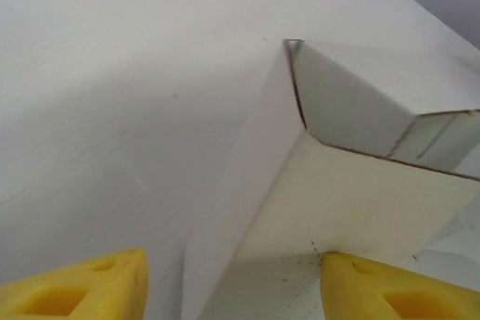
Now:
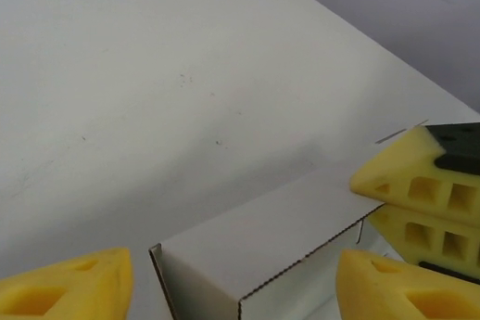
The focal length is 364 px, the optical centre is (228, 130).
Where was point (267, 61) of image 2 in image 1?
[347, 34]
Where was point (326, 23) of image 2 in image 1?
[397, 2]
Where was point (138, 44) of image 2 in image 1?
[220, 3]
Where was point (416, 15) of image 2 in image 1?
out of view
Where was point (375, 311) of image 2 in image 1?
on the gripper
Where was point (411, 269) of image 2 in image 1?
on the gripper
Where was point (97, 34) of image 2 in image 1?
out of view
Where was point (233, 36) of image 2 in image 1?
[310, 5]
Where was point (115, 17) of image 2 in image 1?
out of view
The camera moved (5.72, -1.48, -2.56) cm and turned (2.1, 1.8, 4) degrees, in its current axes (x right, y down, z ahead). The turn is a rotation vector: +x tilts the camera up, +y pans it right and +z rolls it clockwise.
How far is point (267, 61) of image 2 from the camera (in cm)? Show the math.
Match in image 1: (347, 34)
Lens distortion: small
With the camera's turn undone = (347, 34) rotated by (-2.1, -1.8, -4) degrees = (327, 41)
Shift in x = 327 - 267 = 60 px
Pixels from centre = 327 - 228 = 99 px
Depth = (focal length * move right - pixels from centre * move ahead) / shift = (364 * 5.72 - 99 * (-2.56)) / 60 = (2082.08 - (-253.44)) / 60 = 2335.52 / 60 = 38.9 cm
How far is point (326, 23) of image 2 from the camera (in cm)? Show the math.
Match in image 1: (397, 2)
Lens distortion: small
With the camera's turn undone = (397, 2) rotated by (-2.1, -1.8, -4) degrees = (373, 8)
Shift in x = 373 - 326 = 47 px
Pixels from centre = 373 - 228 = 145 px
Depth = (focal length * move right - pixels from centre * move ahead) / shift = (364 * 5.72 - 145 * (-2.56)) / 47 = (2082.08 - (-371.2)) / 47 = 2453.28 / 47 = 52.2 cm
